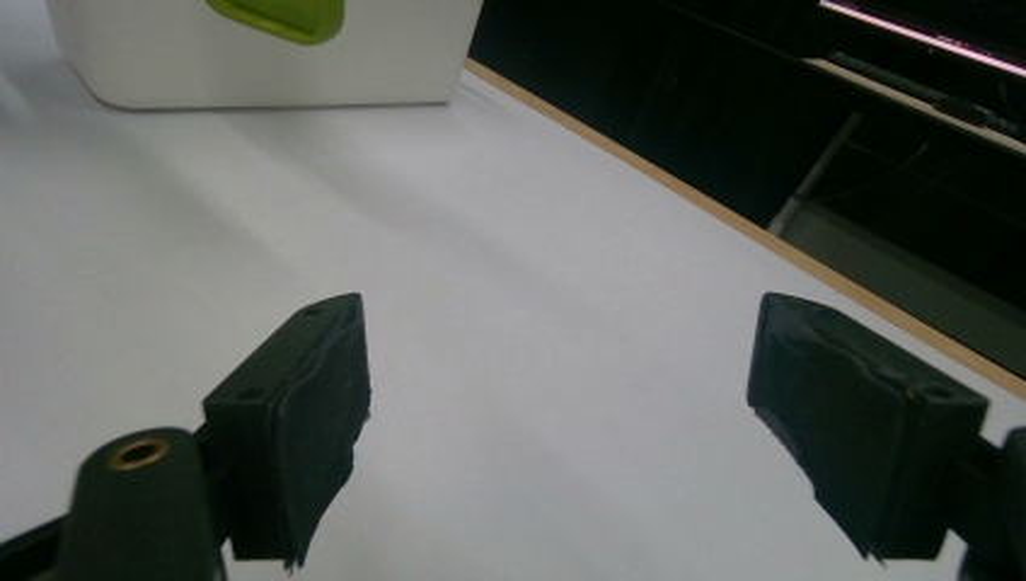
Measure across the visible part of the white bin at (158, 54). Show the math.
True size ≈ 26.1 cm
Edge pixels: (66, 54), (465, 54)
Size in pixels = 465 - 66 = 399 px
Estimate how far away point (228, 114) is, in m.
0.333
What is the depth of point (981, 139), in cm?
92.5
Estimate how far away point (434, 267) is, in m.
0.273
